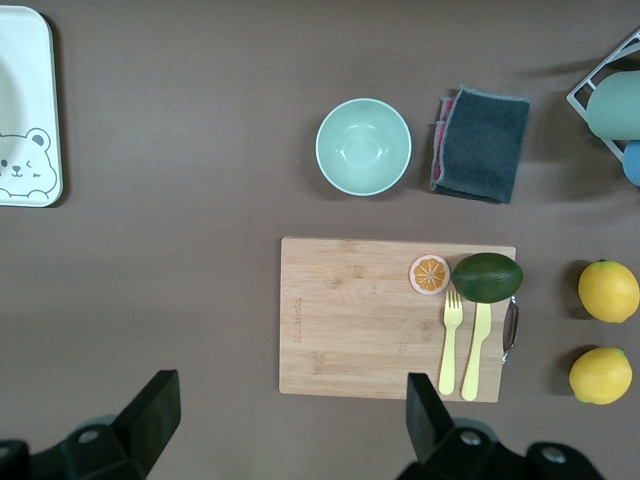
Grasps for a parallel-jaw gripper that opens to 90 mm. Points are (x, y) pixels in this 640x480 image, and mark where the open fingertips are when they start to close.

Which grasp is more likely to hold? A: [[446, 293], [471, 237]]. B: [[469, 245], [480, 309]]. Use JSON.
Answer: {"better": "B", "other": "slips"}

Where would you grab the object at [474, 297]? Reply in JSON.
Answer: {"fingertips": [[477, 244], [493, 305]]}

